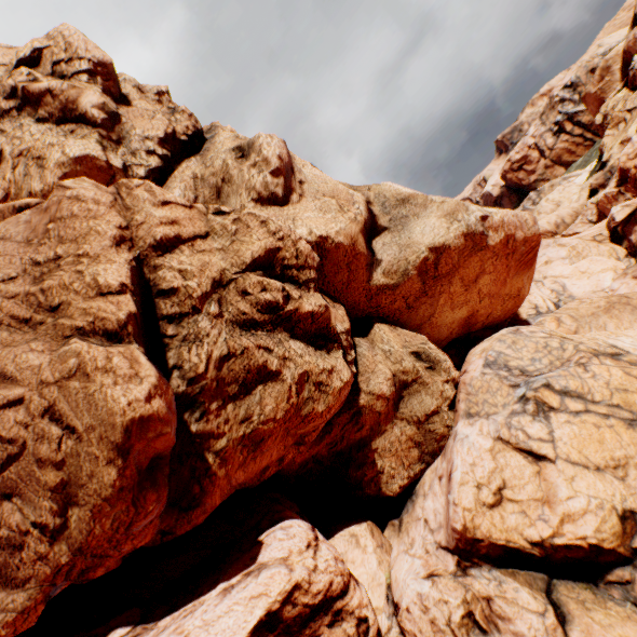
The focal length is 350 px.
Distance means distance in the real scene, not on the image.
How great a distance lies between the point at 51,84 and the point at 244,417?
1361 centimetres

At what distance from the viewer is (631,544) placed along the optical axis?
6.85 metres

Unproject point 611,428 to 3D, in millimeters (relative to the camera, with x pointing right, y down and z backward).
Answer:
(7059, 2640, -8117)

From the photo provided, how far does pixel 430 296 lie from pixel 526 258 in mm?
3785

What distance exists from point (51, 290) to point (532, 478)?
1135 centimetres

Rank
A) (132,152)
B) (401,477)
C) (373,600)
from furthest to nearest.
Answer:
(132,152) > (401,477) > (373,600)

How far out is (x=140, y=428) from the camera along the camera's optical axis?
5.90 m

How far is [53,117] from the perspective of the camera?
12.7m

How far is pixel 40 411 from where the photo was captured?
20.0 ft

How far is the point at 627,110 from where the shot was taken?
2456 cm

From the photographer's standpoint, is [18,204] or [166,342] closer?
[166,342]

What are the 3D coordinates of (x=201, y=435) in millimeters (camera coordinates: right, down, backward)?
(-2723, 2736, -8051)

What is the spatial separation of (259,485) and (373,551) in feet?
13.6

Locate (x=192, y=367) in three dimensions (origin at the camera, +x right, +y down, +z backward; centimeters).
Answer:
(-280, 110, -774)

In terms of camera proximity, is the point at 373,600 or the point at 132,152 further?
the point at 132,152

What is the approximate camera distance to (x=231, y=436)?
27.2ft

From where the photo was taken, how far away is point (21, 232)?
7.94 m

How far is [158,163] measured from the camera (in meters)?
13.4

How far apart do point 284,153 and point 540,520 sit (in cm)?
1203

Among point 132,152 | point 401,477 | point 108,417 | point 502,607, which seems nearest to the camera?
point 108,417

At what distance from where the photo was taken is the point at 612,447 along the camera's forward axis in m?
7.85

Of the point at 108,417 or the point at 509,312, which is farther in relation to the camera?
the point at 509,312

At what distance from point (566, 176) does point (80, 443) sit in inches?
2112
